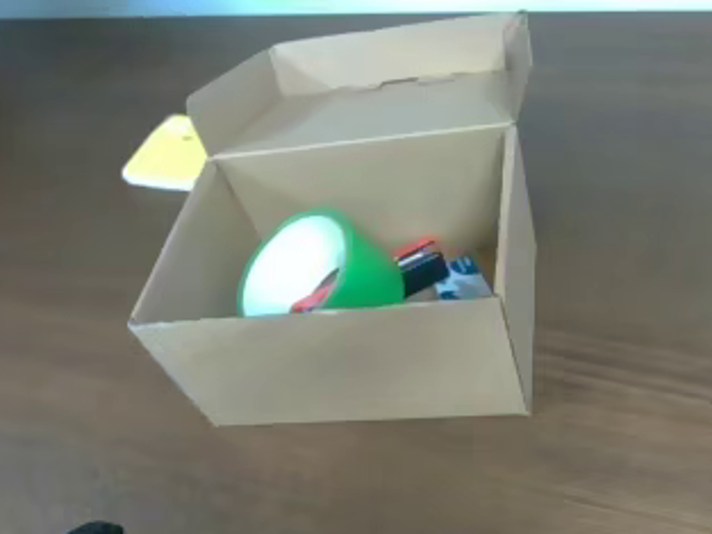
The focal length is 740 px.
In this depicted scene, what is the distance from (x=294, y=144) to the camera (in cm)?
47.5

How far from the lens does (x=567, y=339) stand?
42.5cm

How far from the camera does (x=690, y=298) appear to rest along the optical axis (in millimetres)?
417

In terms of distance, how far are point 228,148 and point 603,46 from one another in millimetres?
349

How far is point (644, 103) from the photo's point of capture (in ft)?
1.835

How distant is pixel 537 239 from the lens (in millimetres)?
491

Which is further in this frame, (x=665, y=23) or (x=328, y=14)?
(x=328, y=14)

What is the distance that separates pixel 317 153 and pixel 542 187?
0.551 feet

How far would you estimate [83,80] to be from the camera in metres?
0.866

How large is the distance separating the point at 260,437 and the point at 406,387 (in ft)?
0.350

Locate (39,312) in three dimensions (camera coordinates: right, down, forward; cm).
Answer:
(-23.0, 3.5, 59.3)

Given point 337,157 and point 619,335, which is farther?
point 337,157

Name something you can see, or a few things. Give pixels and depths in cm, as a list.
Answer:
- green roll (317, 264): 42.6 cm
- container (342, 357): 38.1 cm

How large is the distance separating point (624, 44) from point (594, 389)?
36.7 cm

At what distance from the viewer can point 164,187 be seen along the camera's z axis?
66.2cm

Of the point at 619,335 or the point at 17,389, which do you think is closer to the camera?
the point at 619,335

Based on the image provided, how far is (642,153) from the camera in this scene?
1.704 feet

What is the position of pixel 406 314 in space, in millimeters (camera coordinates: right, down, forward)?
(24, 22, 340)
